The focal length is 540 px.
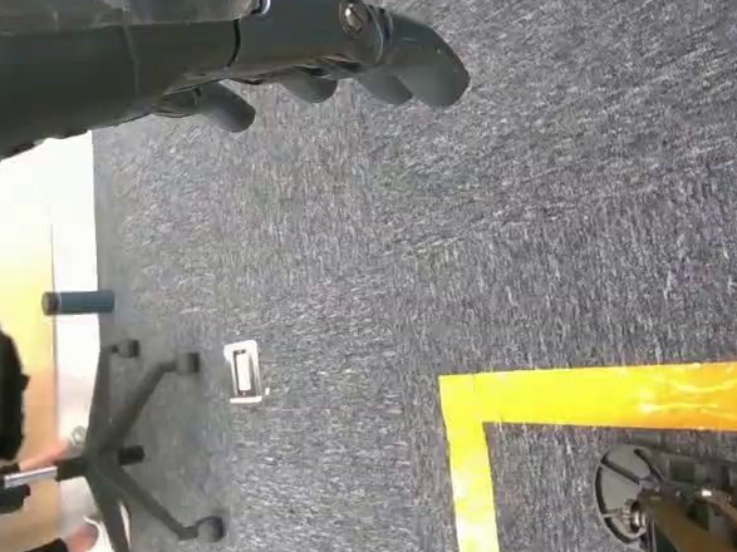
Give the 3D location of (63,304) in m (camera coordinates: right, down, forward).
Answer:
(-0.967, 0.089, 1.631)

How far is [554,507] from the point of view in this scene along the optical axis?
636 mm

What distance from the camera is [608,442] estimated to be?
1.958ft

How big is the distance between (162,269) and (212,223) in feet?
0.98

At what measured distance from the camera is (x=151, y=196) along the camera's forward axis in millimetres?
1525

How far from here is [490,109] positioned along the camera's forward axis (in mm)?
728

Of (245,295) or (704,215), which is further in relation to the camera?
(245,295)

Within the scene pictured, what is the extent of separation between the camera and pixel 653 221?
1.892 feet

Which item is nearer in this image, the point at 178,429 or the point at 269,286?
the point at 269,286

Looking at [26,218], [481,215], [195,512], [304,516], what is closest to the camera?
[481,215]

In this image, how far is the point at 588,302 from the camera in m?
0.62

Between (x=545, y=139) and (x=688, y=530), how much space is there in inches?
17.36

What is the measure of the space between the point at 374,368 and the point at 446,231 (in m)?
0.25

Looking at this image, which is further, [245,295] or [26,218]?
[26,218]

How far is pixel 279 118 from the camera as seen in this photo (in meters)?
1.07

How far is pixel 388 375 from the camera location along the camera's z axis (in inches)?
32.92

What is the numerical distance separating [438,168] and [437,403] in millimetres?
335

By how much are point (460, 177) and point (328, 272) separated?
305 mm

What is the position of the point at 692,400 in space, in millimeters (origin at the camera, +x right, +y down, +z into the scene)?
(315, 122, 541)

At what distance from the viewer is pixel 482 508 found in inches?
27.83

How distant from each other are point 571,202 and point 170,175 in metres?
1.13

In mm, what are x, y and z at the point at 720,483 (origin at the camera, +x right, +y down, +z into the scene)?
(319, 190, 504)

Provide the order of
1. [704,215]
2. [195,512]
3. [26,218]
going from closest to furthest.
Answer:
[704,215], [195,512], [26,218]
